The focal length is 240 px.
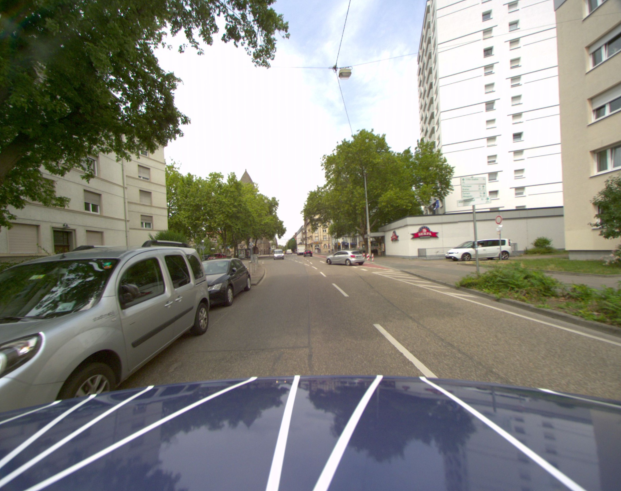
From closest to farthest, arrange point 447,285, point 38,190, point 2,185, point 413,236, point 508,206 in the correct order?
1. point 2,185
2. point 38,190
3. point 447,285
4. point 413,236
5. point 508,206

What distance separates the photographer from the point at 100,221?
18382 mm

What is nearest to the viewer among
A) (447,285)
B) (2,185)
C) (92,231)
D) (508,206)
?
(2,185)

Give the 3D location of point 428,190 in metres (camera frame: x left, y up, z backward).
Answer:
(-14.93, 6.92, -32.17)

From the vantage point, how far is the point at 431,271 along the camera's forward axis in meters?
16.6

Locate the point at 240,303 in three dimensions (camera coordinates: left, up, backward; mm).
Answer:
(2378, -1972, -8118)

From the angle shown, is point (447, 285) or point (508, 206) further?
point (508, 206)

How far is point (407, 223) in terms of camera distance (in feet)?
83.8

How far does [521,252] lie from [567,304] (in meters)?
23.7

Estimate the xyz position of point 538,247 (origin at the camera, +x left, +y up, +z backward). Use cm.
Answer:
(-2189, -19, -2469)

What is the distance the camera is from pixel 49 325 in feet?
7.01

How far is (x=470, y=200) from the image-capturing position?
8990mm

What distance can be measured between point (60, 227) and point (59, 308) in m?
17.4

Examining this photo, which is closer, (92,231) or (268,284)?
(268,284)

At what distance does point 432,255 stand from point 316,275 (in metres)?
14.8

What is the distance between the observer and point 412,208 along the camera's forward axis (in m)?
33.8

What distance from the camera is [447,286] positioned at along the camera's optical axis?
10492mm

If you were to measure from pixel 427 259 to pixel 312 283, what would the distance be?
17.3 m

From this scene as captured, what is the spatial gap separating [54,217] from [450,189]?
43.8 m

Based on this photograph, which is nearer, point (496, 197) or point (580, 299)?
point (580, 299)

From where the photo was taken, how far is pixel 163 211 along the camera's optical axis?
31119 millimetres

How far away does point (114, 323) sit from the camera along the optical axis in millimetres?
2500

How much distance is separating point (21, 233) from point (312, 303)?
682 inches
